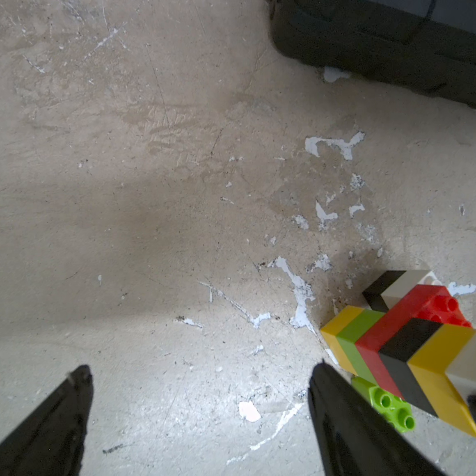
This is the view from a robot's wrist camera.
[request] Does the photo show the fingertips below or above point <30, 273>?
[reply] In the photo, the fingertips are below point <30, 273>.
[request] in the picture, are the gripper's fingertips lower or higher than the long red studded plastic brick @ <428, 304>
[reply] In the picture, the gripper's fingertips appear lower than the long red studded plastic brick @ <428, 304>.
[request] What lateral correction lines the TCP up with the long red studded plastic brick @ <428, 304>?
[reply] To line the gripper up with the long red studded plastic brick @ <428, 304>, it needs to move 13.2 cm to the right.
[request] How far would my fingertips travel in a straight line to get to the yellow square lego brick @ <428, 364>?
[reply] From the end effector fingertips to the yellow square lego brick @ <428, 364> it is 10.9 cm.
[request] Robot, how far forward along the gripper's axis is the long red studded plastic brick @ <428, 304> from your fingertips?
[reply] The gripper's remaining advance to be level with the long red studded plastic brick @ <428, 304> is 6.5 cm.
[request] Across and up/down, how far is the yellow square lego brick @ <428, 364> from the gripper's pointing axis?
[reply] The alignment correction needed for the yellow square lego brick @ <428, 364> in the tool frame is 10.3 cm to the right and 2.5 cm down.
